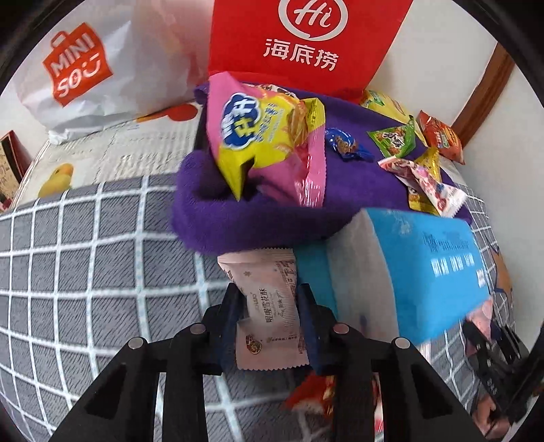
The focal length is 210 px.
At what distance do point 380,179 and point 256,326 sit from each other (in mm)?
209

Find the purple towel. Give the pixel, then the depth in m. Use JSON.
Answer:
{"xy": [238, 221], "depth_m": 0.114}

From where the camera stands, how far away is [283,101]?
11.1 centimetres

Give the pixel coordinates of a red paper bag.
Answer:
(306, 44)

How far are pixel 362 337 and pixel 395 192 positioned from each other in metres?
0.20

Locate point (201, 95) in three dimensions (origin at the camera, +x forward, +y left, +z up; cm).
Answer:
(19.2, 7.7, 16.3)

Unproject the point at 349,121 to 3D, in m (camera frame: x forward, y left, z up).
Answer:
(0.261, -0.121, 0.170)

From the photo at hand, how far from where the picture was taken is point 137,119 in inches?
7.65

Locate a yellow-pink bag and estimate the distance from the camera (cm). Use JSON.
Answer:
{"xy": [269, 139], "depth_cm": 11.2}

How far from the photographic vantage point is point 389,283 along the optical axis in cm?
9.0

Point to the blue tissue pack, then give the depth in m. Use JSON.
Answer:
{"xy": [418, 269], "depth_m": 0.094}

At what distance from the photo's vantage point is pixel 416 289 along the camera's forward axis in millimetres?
88

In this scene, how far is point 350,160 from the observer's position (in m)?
0.21

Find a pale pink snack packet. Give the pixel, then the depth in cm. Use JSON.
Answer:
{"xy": [272, 306], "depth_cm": 11.7}

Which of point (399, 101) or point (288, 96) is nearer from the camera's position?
point (288, 96)

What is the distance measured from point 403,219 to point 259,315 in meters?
0.10

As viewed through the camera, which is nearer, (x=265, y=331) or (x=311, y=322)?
(x=311, y=322)

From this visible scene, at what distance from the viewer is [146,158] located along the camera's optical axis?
0.551 ft

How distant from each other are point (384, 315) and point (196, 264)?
0.12m

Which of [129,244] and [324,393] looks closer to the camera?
[324,393]

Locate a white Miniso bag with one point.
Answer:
[88, 68]

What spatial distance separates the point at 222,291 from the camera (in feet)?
0.41

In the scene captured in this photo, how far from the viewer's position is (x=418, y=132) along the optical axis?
0.30 m
